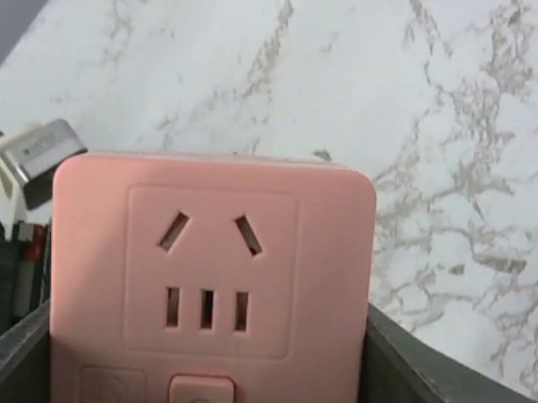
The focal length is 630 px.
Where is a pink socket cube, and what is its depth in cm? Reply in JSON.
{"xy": [208, 277], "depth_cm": 11.4}
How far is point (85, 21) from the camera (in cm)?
56.0
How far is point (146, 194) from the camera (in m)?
0.11
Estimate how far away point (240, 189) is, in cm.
11.3
